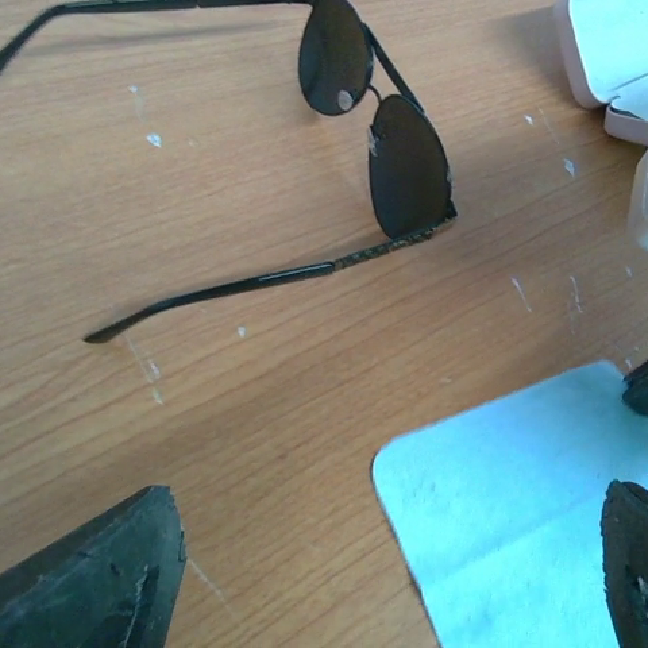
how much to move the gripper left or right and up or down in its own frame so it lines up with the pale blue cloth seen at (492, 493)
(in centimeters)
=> 4.0cm to the right, 7.3cm down.
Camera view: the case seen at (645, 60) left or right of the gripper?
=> Right.
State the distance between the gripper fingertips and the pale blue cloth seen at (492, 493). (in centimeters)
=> 12.1cm.
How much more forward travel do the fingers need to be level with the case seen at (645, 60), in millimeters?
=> 305mm.
